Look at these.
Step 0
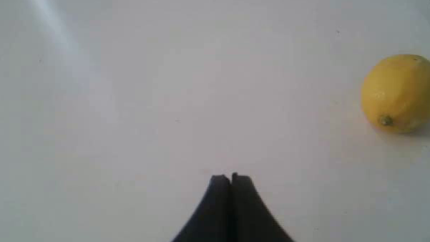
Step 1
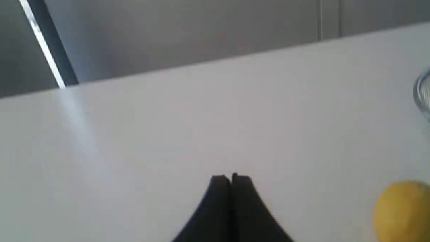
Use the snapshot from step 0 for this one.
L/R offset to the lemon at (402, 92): Right 121mm.
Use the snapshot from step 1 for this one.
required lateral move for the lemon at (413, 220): Right.
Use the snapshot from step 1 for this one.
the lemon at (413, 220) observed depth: 262mm.
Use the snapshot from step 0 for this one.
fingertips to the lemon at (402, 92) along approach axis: 133mm.
